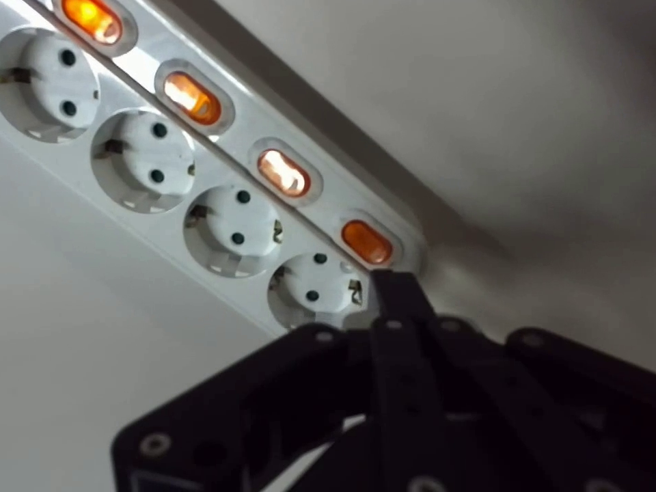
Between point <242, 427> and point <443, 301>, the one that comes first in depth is point <242, 427>.
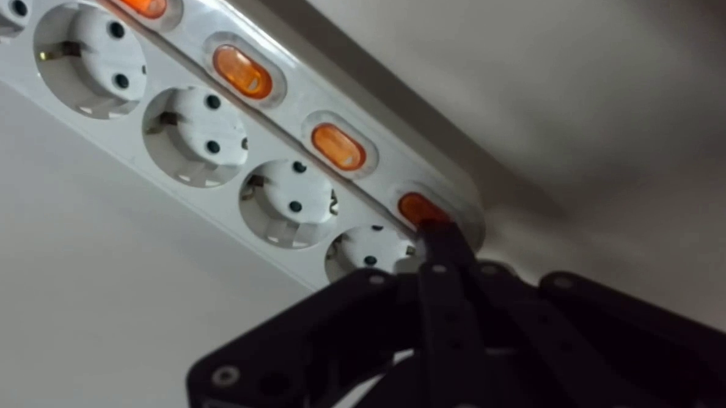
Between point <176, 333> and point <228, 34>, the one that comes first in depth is point <228, 34>.
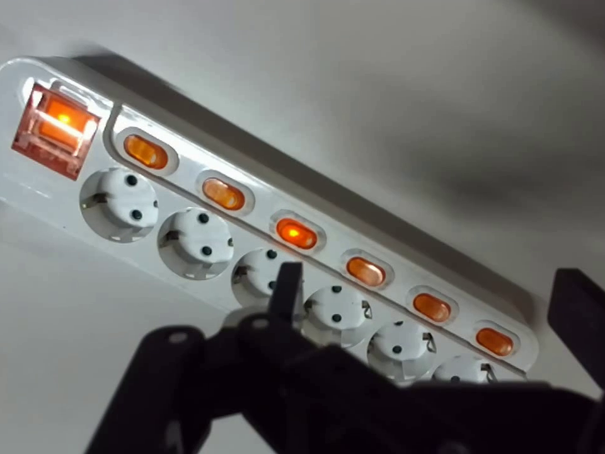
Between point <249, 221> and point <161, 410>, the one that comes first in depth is point <161, 410>.
